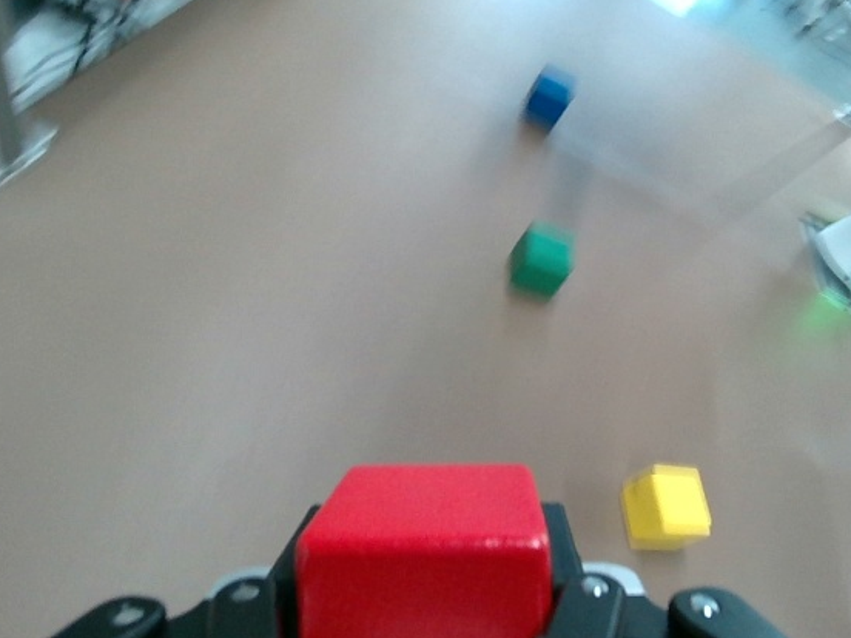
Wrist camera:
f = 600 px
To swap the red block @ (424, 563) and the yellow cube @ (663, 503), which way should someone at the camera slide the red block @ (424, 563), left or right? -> Right.
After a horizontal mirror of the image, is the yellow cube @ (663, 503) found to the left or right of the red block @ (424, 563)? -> Left.
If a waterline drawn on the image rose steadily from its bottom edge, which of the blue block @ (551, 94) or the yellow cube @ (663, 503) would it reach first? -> The yellow cube.
